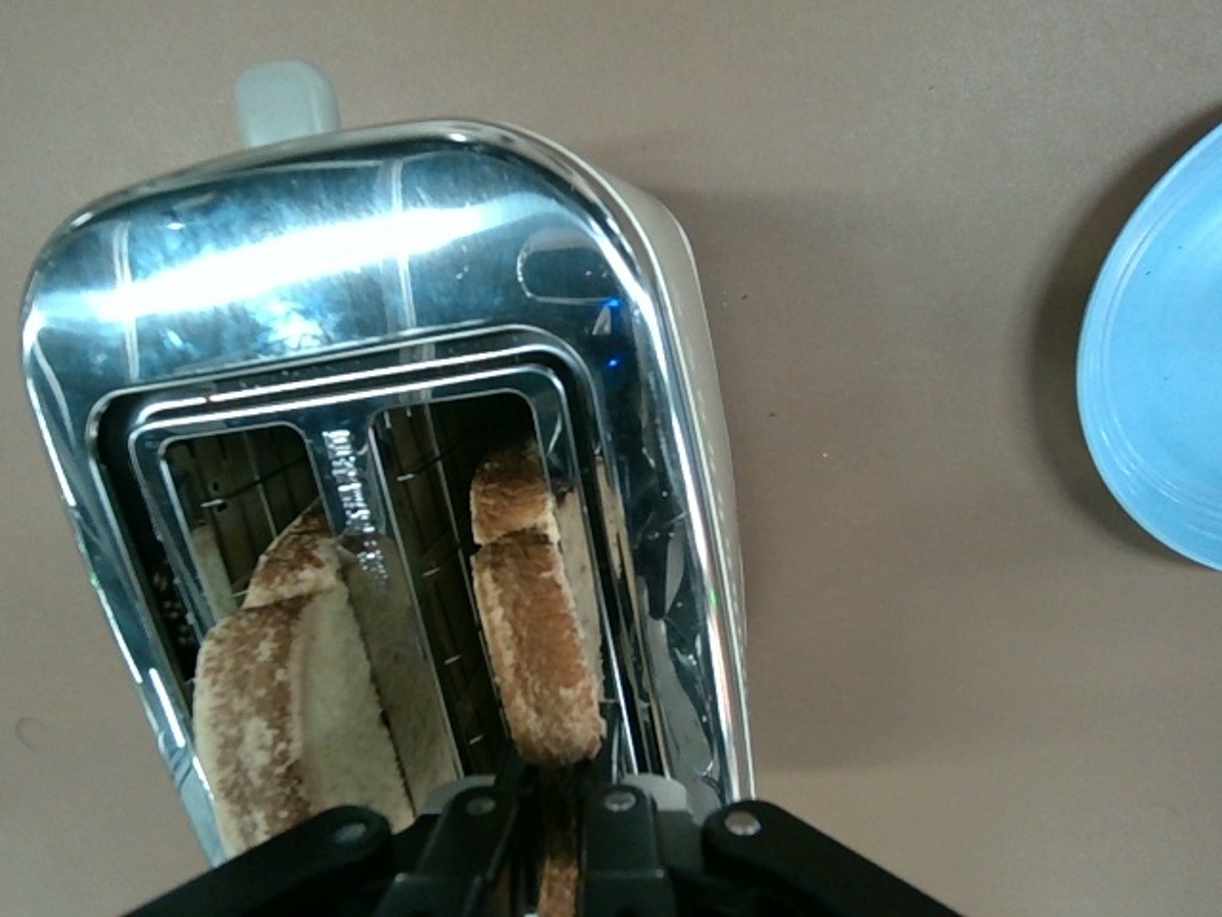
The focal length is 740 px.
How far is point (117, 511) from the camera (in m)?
0.172
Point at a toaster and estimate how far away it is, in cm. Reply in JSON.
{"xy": [270, 333], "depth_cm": 15.3}
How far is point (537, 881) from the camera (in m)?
0.134
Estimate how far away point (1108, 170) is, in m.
0.286
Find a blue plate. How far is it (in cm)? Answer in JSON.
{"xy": [1152, 333], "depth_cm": 29.1}
